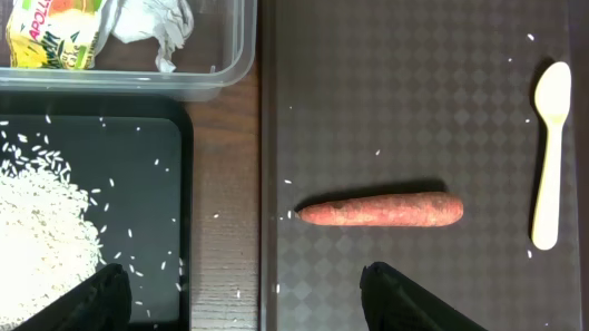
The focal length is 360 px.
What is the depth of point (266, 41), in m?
0.294
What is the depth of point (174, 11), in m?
0.245
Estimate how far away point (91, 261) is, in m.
0.268
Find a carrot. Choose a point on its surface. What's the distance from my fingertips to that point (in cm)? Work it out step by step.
Where the fingertips would meet: at (239, 282), depth ≈ 9.5 cm
Carrot: at (424, 210), depth ≈ 27.4 cm
Ahead = object depth − fingertip depth = 27.4 − 9.5 = 17.9 cm
Right of the fingertips ≈ 13.9 cm
Down from the fingertips ≈ 0.9 cm
Distance = √(ahead² + right² + down²) = √(17.9² + 13.9² + 0.9²) = 22.7 cm
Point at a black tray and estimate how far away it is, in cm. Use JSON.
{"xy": [145, 135], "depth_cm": 27.8}
